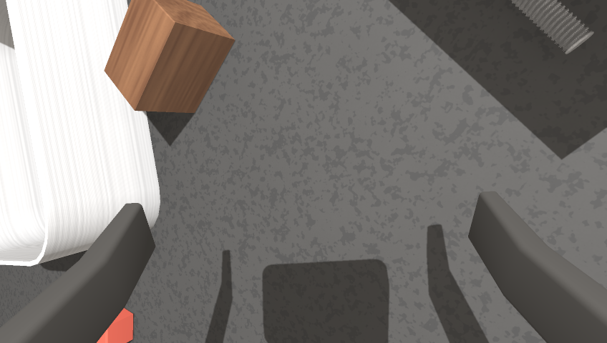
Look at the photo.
lens-to-cube near x=119, y=329 distance: 296 millimetres
point-to-point distance the block near x=167, y=55–the cube near x=119, y=329: 234 millimetres
closer one (the block near x=167, y=55, the bin near x=66, y=131): The block
the surface at x=429, y=10 camera range: 157 millimetres
